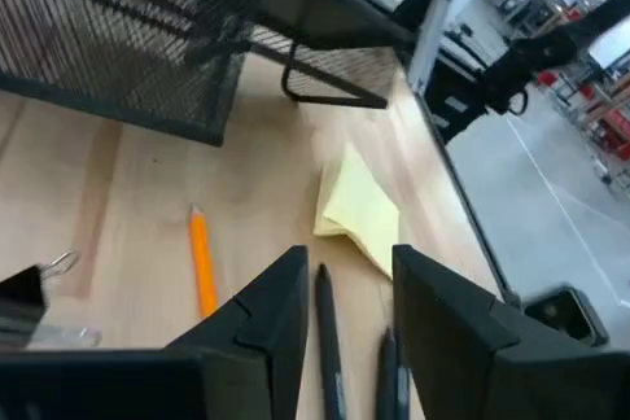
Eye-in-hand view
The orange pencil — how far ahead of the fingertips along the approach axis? 9.4 cm
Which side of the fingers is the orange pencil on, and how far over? left by 6.8 cm
